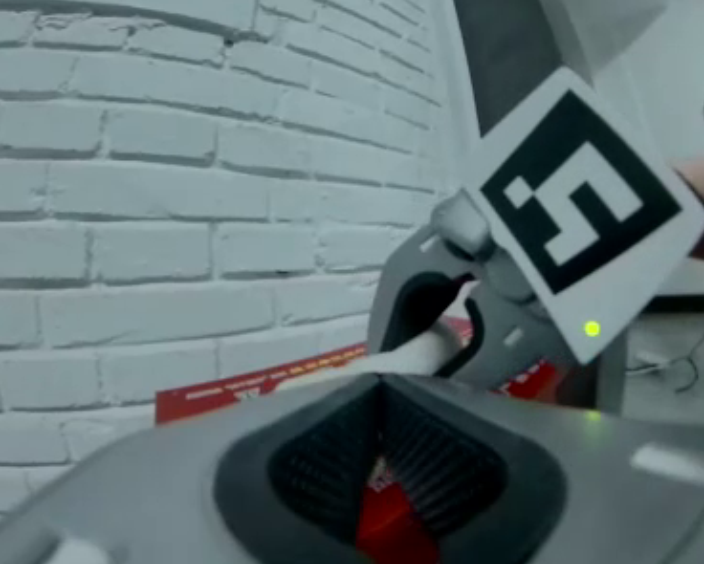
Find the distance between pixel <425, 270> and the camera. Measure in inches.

6.4 inches

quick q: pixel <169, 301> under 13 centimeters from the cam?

no

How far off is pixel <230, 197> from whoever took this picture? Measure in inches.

12.0 inches

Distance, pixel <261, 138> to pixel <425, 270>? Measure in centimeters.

27.4 centimeters

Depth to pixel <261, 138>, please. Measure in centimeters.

31.5 centimeters

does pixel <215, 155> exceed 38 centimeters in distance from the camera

no

